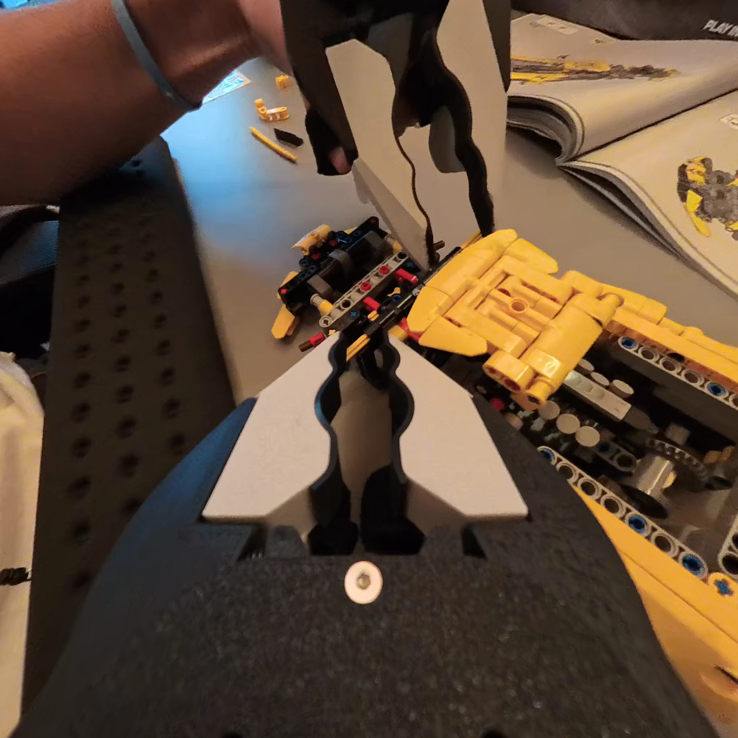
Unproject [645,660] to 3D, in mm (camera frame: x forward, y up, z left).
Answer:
(45, -42, -40)

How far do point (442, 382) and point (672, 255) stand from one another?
0.216 meters

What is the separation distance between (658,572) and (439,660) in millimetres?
92

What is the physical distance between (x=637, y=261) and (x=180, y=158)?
413mm

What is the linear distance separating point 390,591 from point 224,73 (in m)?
0.297

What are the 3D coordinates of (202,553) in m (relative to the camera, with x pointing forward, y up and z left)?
(0.057, -0.034, 0.031)

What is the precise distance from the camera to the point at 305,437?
81 mm

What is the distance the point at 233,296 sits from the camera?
224 mm

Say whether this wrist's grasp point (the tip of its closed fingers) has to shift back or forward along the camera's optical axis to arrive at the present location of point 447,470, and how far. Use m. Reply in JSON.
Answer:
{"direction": "back", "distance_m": 0.080}

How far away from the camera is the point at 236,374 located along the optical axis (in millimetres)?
194

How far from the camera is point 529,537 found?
0.059 metres

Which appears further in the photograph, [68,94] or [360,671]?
[68,94]

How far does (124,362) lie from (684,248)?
352 millimetres

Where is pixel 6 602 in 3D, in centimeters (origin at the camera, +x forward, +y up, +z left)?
(14.8, -11.2, 17.3)

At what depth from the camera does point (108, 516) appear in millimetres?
142

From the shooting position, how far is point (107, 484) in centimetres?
14.9

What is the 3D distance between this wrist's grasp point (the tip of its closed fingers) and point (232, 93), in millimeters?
417

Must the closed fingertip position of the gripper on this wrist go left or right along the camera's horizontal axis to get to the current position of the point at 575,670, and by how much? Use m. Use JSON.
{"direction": "right", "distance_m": 0.028}

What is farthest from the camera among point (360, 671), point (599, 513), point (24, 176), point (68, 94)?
point (24, 176)

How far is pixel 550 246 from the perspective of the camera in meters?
0.216

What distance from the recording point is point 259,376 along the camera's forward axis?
0.631 ft

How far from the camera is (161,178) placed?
270 mm

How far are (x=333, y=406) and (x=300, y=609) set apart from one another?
6.5 centimetres

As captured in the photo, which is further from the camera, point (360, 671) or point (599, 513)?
point (599, 513)

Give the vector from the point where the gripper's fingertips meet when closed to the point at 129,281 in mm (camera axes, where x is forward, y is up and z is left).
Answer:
(59, 45, 163)

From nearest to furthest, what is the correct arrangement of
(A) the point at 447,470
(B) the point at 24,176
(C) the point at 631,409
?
1. (A) the point at 447,470
2. (C) the point at 631,409
3. (B) the point at 24,176

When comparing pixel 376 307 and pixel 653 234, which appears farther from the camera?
pixel 653 234
